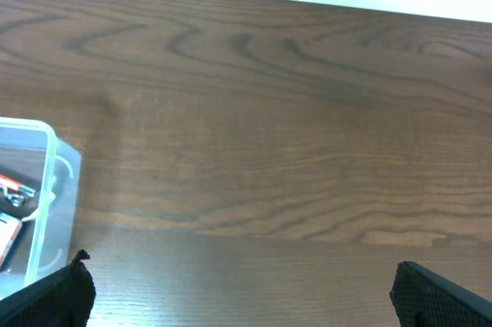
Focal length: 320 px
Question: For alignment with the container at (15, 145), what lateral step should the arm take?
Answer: About 29cm to the left, I think.

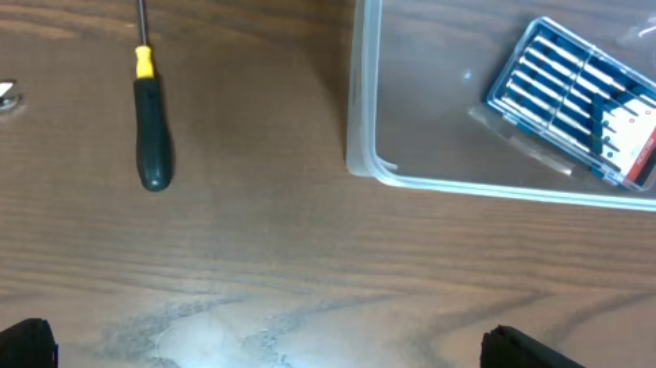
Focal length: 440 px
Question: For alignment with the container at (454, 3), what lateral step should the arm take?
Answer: About 14cm to the right, I think.

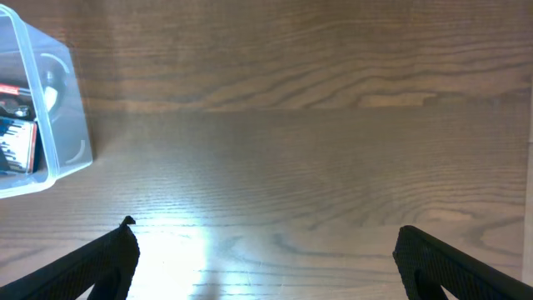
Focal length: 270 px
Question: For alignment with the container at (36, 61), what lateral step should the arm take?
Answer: About 23cm to the left, I think.

